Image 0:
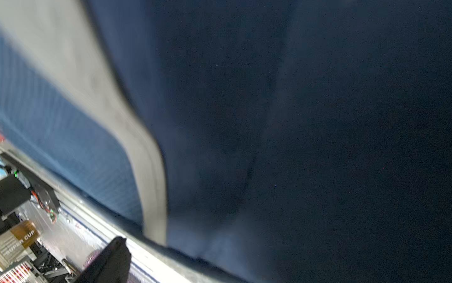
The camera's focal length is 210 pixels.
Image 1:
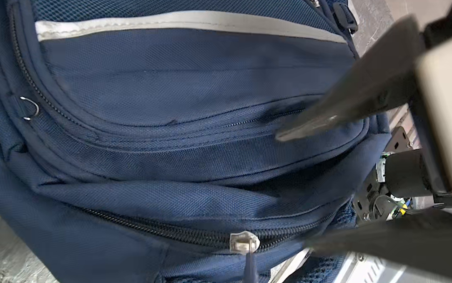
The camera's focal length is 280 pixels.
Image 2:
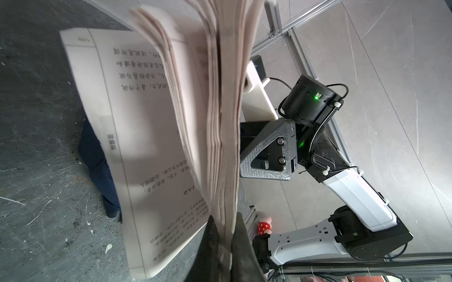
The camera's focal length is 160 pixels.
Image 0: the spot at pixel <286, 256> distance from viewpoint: 0.092 m
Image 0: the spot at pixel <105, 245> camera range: 0.367 m
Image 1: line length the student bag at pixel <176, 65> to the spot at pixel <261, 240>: 0.095 m
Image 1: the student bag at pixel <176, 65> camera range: 0.153 m
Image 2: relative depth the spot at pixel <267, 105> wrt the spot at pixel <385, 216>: -0.120 m
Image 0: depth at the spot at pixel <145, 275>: 0.342 m
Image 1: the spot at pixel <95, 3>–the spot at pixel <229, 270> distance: 0.138 m
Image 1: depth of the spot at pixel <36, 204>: 0.132 m
